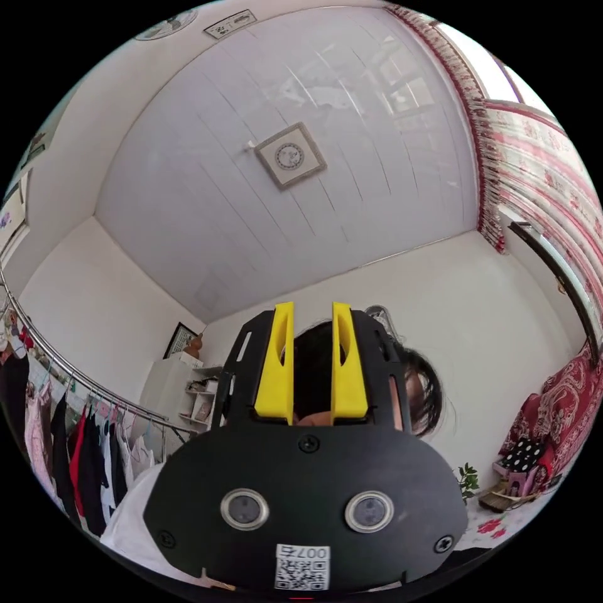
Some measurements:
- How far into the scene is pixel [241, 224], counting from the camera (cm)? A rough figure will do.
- 224 centimetres.
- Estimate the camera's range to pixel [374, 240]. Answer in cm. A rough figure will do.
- 238 centimetres.
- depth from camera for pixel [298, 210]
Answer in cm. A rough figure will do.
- 208 centimetres.
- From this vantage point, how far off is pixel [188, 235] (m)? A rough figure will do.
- 2.35 metres.
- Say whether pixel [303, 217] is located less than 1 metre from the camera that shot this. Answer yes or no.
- No.
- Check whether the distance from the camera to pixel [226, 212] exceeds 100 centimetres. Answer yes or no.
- Yes.
